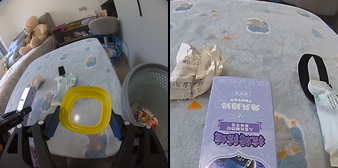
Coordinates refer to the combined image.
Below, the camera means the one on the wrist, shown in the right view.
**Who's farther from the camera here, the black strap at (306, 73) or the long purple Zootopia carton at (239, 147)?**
The black strap, I'd say.

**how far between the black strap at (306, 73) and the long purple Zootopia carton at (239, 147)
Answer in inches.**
7.2 in or so.

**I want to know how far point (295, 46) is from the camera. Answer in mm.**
Estimated at 348 mm.

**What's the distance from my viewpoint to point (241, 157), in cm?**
Depth: 9.3 cm.

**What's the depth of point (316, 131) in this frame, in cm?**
Its depth is about 20.1 cm.

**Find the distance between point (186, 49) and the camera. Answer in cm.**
Approximately 22.2 cm.

